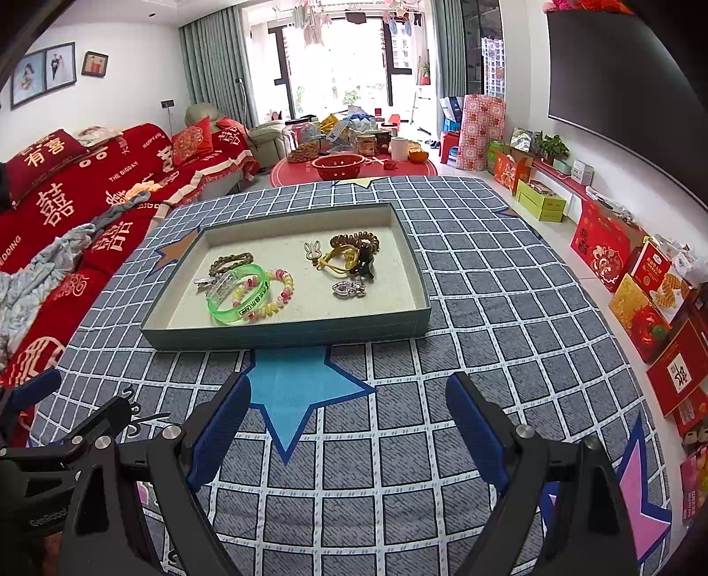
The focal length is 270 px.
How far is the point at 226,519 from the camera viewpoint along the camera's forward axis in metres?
0.131

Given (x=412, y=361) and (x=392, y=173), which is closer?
(x=412, y=361)

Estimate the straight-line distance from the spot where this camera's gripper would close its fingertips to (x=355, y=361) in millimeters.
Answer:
97

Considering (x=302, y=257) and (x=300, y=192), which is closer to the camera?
(x=302, y=257)

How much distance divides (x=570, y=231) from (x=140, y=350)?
7.194ft

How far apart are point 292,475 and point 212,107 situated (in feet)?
10.783

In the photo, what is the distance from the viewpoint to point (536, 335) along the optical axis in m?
0.219

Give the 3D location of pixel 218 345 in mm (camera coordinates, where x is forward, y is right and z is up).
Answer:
(237, -122, -40)

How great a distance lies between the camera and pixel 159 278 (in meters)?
0.352

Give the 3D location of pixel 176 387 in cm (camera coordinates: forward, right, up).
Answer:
(21.4, -16.2, -8.1)

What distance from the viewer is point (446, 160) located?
7.893 feet

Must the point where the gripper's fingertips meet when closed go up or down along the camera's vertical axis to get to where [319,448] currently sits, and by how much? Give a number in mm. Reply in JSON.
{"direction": "down", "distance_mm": 66}

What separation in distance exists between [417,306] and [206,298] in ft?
0.732

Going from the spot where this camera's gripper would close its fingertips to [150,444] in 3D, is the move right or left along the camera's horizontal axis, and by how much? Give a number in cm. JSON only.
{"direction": "left", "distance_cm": 5.8}

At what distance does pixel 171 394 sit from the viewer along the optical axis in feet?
0.684

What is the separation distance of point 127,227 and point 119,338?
0.959m

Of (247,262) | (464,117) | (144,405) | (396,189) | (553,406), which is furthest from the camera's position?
(464,117)

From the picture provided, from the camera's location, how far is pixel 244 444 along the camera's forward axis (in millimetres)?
177

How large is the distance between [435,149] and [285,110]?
2689 mm

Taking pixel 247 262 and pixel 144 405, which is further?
pixel 247 262

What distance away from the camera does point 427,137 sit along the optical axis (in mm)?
3363

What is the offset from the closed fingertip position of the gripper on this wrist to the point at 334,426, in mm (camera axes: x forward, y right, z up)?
(56, -10, -54)

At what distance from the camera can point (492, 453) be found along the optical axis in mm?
60

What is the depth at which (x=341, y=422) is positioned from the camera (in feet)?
0.613

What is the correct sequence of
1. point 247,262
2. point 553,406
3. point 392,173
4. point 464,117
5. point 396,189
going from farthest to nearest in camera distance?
point 464,117
point 392,173
point 396,189
point 247,262
point 553,406

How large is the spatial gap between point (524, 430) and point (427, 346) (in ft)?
0.548

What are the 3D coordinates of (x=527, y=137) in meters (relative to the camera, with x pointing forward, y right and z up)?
(1.741, 1.659, 1.521)
